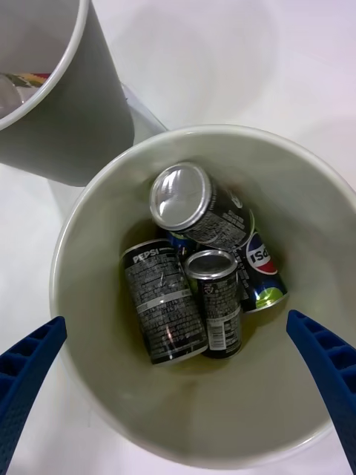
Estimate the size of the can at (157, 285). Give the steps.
True span ≈ 10.4 cm
Edge pixels: (143, 242), (182, 359)
Span in pixels = sqrt((182 - 143)^2 + (359 - 242)^2) = 123 px
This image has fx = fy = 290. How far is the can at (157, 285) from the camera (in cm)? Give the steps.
Distance from the camera = focal length * true span / span in pixels = 290 * 10.4 / 123 = 24.5 cm
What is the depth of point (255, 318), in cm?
33.6
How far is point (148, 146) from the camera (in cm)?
19.2
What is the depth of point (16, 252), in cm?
43.5
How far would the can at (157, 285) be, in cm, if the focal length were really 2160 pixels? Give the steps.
Distance from the camera = focal length * true span / span in pixels = 2160 * 10.4 / 123 = 182.6 cm
